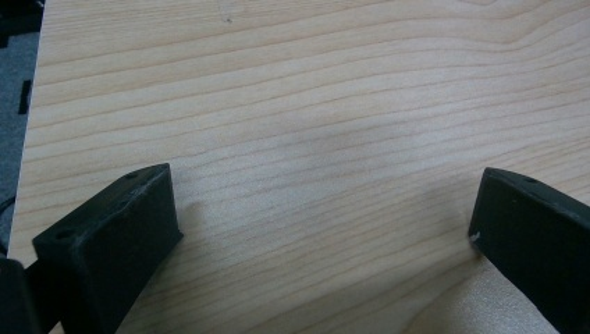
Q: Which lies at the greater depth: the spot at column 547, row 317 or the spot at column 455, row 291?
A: The spot at column 455, row 291.
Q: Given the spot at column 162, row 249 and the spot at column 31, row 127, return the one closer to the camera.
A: The spot at column 162, row 249.
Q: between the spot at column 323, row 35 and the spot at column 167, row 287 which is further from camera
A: The spot at column 323, row 35.
